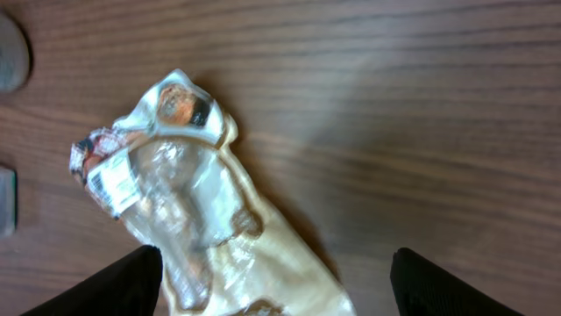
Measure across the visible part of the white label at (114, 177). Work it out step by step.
Real span ≈ 3.7 cm
Edge pixels: (102, 161), (134, 202)
Apparent span = √((134 - 102)² + (202 - 161)²) = 52 px
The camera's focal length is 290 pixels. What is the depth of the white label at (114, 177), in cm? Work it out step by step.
Distance from the camera = focal length × real span / apparent span = 290 × 3.7 / 52 = 20.6 cm
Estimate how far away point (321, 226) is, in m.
0.202
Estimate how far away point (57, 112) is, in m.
0.249
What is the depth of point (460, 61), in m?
0.157
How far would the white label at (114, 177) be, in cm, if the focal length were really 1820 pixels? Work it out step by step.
Distance from the camera = focal length × real span / apparent span = 1820 × 3.7 / 52 = 129.5 cm
